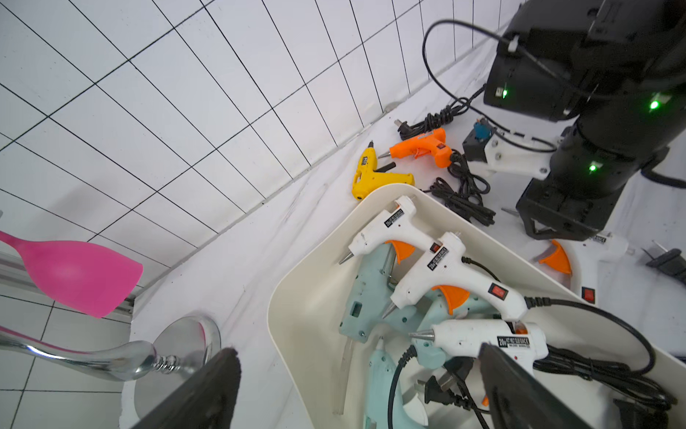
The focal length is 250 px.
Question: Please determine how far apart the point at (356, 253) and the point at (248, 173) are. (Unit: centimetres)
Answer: 31.8 centimetres.

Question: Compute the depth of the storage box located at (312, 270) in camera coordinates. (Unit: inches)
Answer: 13.6 inches.

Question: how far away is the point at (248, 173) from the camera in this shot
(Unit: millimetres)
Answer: 515 millimetres.

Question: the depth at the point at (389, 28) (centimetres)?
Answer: 48.0 centimetres.

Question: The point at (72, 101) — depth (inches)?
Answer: 13.3 inches.

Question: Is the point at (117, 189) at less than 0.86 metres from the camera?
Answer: Yes.

